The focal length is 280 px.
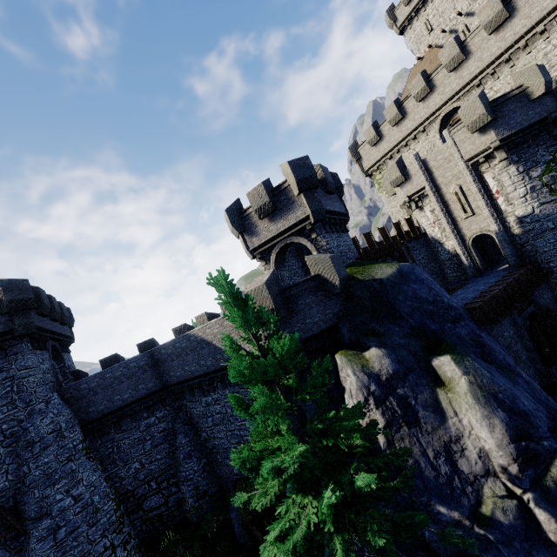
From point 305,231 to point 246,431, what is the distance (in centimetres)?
1198

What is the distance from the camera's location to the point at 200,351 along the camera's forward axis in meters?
16.0

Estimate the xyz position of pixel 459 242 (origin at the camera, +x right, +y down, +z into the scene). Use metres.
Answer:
(14.54, -2.91, 22.42)

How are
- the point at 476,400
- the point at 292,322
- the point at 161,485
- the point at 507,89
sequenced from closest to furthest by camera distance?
the point at 476,400, the point at 292,322, the point at 161,485, the point at 507,89

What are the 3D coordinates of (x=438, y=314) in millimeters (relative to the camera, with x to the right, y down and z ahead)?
(7719, 1746, 13461)

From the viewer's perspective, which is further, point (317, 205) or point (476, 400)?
point (317, 205)

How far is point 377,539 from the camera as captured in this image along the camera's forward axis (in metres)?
5.73

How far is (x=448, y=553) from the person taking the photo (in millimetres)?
9227

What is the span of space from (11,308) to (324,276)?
16728mm

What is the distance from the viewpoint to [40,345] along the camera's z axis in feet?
56.0

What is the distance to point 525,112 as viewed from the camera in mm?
17969

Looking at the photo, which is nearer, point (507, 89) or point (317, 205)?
point (317, 205)

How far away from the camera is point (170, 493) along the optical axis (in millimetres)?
17719

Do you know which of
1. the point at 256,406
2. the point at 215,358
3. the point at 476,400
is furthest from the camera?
the point at 215,358

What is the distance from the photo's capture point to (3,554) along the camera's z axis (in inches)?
518

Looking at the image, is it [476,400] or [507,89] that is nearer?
[476,400]

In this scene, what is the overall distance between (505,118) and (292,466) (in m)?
23.9

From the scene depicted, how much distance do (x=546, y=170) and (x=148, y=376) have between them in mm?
29207

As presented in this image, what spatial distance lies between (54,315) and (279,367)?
19.9 meters

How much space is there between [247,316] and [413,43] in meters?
44.5

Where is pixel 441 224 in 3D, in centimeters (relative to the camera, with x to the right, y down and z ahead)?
(1382, -453, 2359)

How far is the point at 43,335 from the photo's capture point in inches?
690

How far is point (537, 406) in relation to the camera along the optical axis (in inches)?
404
